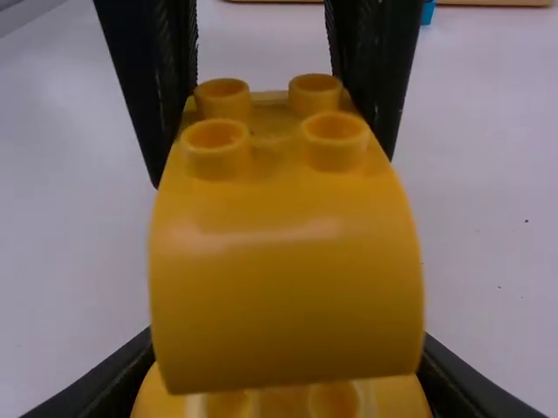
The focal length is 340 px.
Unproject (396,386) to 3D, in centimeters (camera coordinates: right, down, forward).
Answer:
(2.2, 3.4, 6.6)

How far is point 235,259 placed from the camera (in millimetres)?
43

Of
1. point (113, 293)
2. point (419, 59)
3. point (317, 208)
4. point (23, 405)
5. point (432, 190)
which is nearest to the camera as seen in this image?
point (317, 208)

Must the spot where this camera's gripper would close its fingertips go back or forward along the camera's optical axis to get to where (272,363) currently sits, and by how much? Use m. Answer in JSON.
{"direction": "back", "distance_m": 0.047}

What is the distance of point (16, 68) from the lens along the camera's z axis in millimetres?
238

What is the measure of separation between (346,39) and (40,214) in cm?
13.5

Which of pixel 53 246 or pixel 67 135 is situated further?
pixel 67 135

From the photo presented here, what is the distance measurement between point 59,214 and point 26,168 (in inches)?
1.66

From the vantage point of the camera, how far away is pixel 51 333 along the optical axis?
10.3cm

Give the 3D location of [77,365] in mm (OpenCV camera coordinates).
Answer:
(-58, 43, 96)

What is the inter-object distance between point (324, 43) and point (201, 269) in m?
0.27

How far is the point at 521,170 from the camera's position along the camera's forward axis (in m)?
0.16

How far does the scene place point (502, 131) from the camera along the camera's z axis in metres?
0.18

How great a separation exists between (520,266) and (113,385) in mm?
129

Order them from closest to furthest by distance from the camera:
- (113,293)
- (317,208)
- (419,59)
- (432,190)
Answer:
(317,208) < (113,293) < (432,190) < (419,59)

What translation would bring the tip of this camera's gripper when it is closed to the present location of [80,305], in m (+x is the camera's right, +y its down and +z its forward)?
(-0.065, -0.005, 0.015)

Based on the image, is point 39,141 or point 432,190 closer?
point 432,190

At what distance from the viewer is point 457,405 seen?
0.06m

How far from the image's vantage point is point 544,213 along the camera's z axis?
137mm

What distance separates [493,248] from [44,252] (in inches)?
6.50

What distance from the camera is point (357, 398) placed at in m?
0.06

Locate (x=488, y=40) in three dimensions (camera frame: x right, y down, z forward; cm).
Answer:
(16.7, -13.9, 27.2)

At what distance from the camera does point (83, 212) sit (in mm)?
139

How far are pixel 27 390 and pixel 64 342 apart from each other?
14mm

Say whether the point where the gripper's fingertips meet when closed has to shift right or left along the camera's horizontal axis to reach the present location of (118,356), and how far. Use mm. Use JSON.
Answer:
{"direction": "left", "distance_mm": 35}

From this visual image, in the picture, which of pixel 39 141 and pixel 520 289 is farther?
pixel 39 141

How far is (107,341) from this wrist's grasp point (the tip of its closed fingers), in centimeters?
5.3
